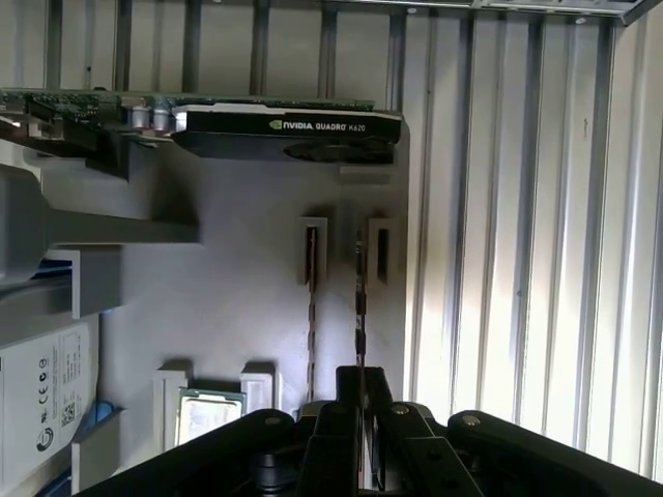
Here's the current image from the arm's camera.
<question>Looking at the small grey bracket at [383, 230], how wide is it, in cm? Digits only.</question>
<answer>1.7</answer>
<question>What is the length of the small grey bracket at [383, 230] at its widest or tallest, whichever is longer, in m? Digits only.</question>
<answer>0.038</answer>
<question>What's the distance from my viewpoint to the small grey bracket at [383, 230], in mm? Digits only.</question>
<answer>227</answer>
